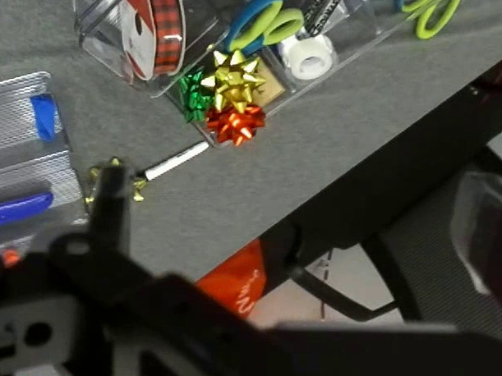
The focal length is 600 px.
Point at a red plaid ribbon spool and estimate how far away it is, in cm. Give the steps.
Pixel: (153, 31)
Edges: (122, 25), (183, 20)
Span in pixels = √((183 − 122)² + (25 − 20)²) = 61 px
Physical span ≈ 5.1 cm
Depth = focal length × physical span / span in pixels = 600 × 5.1 / 61 = 50.2 cm
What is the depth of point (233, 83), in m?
0.594
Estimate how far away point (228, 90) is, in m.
0.616
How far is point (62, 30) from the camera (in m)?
0.598
